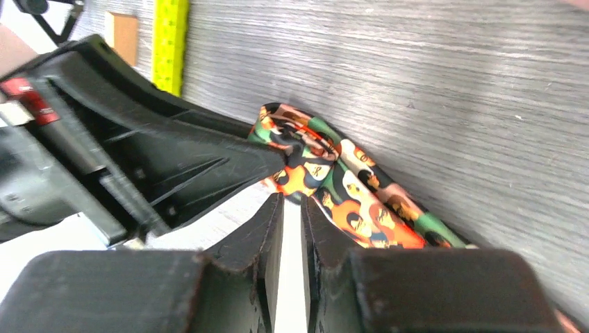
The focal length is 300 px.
1. Compared to the surface at <91, 146>, how much farther from the lens is the surface at <189, 26>?
[A] 8.6 inches
[B] 2.5 inches
[C] 1.3 inches
[D] 4.6 inches
[D]
2. Camera-to-surface at <476, 177> range?
[A] 23.7 inches
[B] 9.0 inches
[C] 5.6 inches
[D] 14.6 inches
[C]
3. From this vantage point, how far off is the surface at <278, 147>?
[A] 18.8 inches
[B] 7.0 inches
[C] 30.9 inches
[D] 11.5 inches
[B]
4. How far from the camera would you say the surface at <43, 168> is?
[A] 10.8 inches
[B] 5.1 inches
[B]
5. How far are the surface at <195, 95> and the surface at <476, 177> from each other?
[A] 13.5 inches
[B] 5.9 inches
[C] 8.9 inches
[D] 20.4 inches
[C]
6. The surface at <278, 147> from the surface at <189, 26>, distance?
[A] 3.0 inches
[B] 6.0 inches
[B]
7. Measure the surface at <43, 168> to the surface at <561, 255>, straight line.
[A] 4.6 inches
[B] 9.0 inches
[B]
